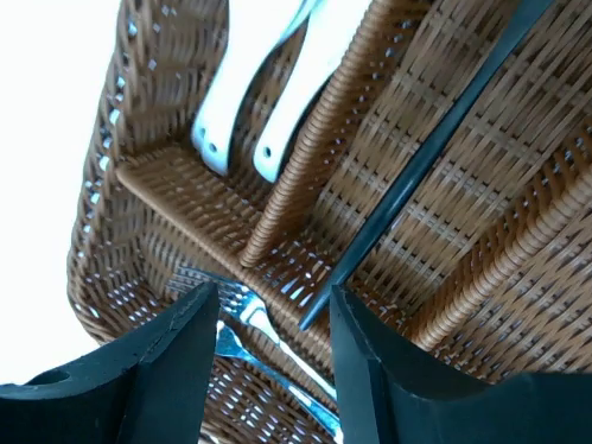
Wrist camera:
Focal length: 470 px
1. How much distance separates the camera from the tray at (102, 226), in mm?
271 millimeters
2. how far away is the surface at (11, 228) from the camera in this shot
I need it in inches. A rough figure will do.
16 inches
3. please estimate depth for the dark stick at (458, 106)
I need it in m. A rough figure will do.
0.18 meters
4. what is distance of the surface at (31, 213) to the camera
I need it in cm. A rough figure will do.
40 centimeters
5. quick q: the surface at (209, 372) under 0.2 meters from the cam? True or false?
true
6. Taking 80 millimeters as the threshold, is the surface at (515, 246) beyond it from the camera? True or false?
true
